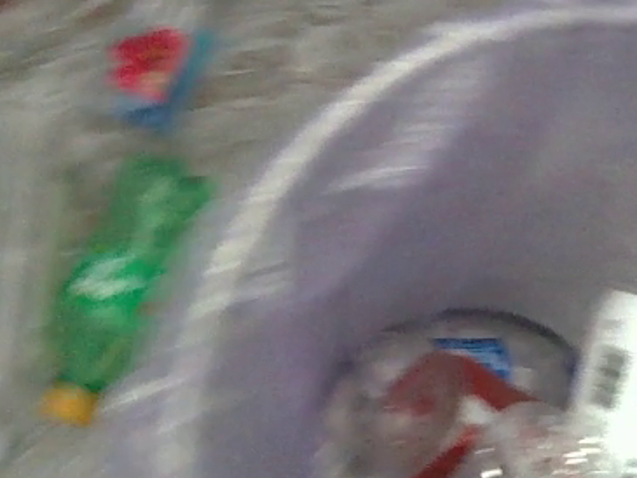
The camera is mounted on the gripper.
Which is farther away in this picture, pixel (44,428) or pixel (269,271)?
Pixel (44,428)

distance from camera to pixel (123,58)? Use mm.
Around 449 millimeters

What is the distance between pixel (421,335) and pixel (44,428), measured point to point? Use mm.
Around 230 millimeters

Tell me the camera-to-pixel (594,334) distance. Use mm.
Around 293 millimeters

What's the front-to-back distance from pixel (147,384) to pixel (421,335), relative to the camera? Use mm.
Around 254 millimeters

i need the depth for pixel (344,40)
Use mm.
Around 525 millimeters

